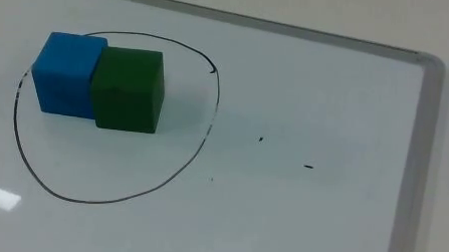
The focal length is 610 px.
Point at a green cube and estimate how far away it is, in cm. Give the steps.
Pixel: (127, 87)
Endpoints: (123, 129), (131, 49)
Apparent span = √((131 - 123)² + (129 - 49)²) = 80 px
Physical span ≈ 6.5 cm
Depth = focal length × physical span / apparent span = 610 × 6.5 / 80 = 49.6 cm
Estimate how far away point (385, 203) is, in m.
0.456
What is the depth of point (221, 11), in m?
0.621
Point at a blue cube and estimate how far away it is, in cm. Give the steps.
Pixel: (63, 67)
Endpoints: (59, 113), (73, 34)
Apparent span = √((73 - 59)² + (113 - 34)²) = 80 px
Physical span ≈ 6.7 cm
Depth = focal length × physical span / apparent span = 610 × 6.7 / 80 = 51.1 cm
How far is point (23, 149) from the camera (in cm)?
50.2
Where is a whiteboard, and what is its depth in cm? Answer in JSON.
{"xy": [284, 158], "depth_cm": 48.7}
